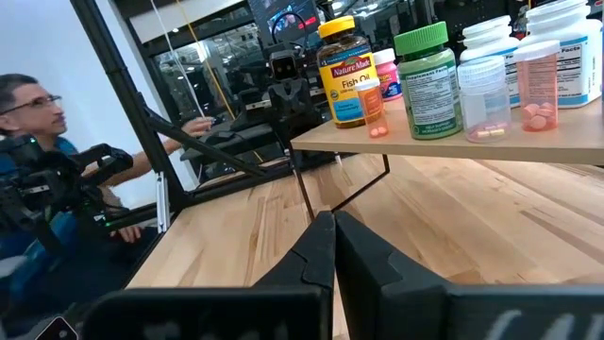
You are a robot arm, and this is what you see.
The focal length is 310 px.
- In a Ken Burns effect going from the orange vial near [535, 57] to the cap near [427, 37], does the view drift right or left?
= left
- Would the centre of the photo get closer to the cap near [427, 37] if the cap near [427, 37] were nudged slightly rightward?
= no
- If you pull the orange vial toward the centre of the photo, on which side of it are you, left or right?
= left
